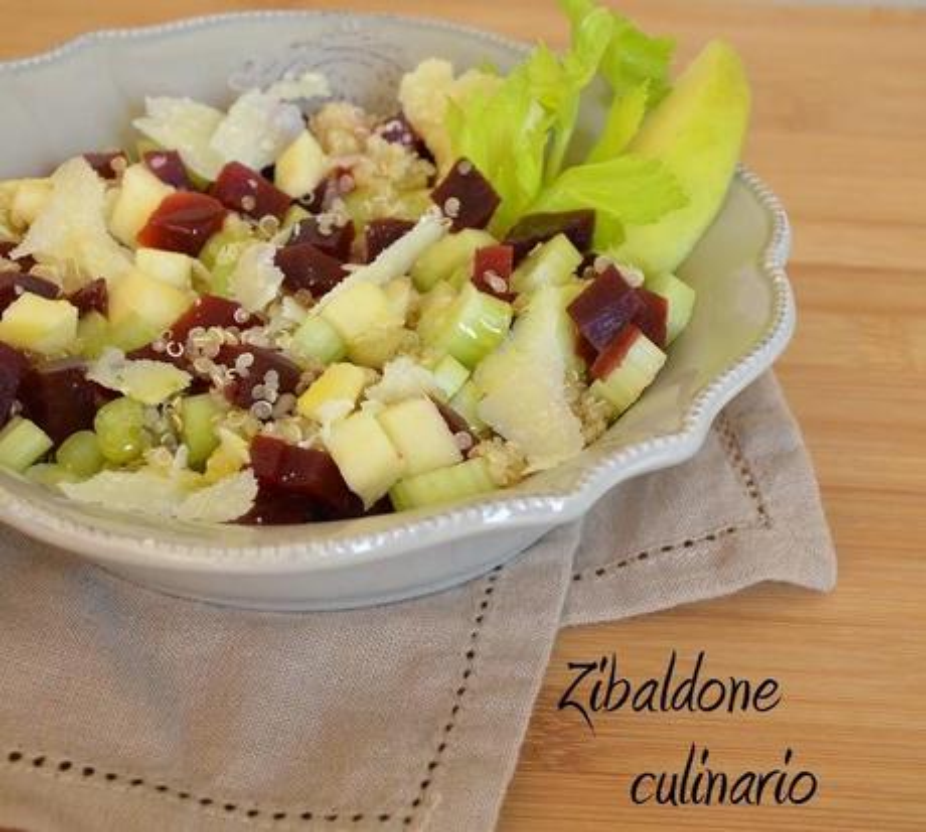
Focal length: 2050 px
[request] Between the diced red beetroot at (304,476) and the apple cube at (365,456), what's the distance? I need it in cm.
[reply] approximately 1.2 cm
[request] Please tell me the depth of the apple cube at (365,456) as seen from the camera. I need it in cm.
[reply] approximately 38.8 cm
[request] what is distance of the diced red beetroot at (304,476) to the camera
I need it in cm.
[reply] approximately 38.5 cm
